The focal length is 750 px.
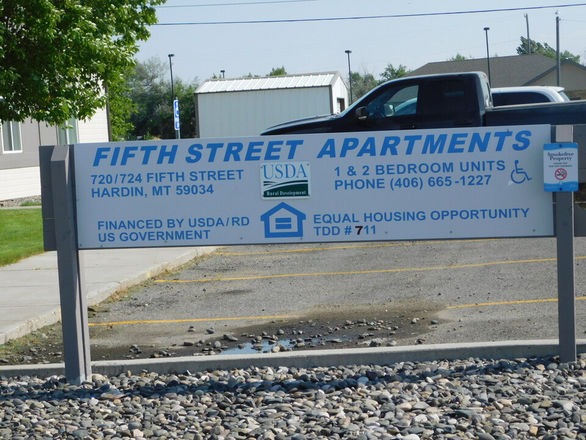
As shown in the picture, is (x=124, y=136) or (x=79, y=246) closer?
(x=79, y=246)

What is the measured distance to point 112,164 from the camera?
5.57 m

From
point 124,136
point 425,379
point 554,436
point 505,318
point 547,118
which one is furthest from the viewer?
point 124,136

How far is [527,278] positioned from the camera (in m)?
8.90

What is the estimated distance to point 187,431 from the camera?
440 centimetres

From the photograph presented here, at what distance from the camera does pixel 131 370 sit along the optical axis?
5.71 m

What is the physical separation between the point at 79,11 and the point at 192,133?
5813 cm

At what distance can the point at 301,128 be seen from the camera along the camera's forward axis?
13422 millimetres

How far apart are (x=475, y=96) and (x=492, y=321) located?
665 cm

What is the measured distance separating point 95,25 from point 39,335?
25.4 ft

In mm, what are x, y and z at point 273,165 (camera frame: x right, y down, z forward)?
(-146, -401, 5480)

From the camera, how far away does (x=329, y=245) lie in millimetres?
12781

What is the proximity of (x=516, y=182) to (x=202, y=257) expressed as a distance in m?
7.65

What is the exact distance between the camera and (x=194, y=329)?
741 centimetres

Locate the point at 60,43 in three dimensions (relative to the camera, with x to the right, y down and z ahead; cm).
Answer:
(-403, -306, 1295)

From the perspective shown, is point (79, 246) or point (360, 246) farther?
point (360, 246)

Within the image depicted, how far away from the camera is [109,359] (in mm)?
6492

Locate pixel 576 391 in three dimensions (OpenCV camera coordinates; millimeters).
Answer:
(1816, 1096, 4781)

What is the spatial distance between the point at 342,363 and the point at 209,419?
137 cm

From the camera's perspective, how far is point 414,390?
16.2ft

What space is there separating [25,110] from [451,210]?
10047 mm

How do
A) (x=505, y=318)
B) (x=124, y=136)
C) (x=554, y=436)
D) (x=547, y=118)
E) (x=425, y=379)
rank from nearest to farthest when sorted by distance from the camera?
(x=554, y=436) → (x=425, y=379) → (x=505, y=318) → (x=547, y=118) → (x=124, y=136)
